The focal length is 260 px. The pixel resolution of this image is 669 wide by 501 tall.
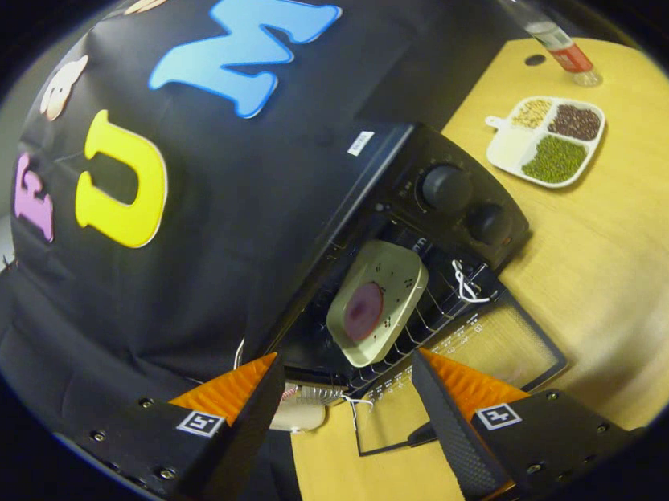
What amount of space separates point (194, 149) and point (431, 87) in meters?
0.478

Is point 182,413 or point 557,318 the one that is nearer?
point 182,413

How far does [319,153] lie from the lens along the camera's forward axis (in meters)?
0.444

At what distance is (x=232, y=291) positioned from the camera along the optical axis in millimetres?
595

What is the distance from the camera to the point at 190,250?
20.20 inches

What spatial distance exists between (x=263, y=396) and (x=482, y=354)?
0.733 ft

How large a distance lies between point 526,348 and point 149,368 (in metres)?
1.103

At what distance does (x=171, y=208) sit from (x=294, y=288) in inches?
16.27

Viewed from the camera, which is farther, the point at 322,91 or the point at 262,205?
the point at 262,205

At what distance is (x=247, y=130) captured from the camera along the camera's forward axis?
400 mm

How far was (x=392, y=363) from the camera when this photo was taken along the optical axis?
0.859ft

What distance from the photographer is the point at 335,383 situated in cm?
31.6

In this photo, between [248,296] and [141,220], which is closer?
[141,220]

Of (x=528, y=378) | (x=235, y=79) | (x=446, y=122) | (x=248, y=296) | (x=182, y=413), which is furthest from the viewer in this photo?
(x=248, y=296)

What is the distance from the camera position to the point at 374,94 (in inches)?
15.25

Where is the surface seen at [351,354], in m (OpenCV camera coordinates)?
(0.019, 0.137, 0.277)

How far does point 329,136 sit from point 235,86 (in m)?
0.212

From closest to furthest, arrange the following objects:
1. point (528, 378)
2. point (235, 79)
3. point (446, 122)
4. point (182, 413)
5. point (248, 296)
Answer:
point (182, 413) → point (528, 378) → point (235, 79) → point (446, 122) → point (248, 296)

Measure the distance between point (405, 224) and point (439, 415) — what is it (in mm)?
151

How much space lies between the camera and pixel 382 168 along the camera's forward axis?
0.163m

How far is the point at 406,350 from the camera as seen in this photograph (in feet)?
0.823

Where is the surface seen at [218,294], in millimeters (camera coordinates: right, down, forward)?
(-291, 124, 591)

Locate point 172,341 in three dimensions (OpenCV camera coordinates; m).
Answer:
(-0.522, 0.330, 0.660)
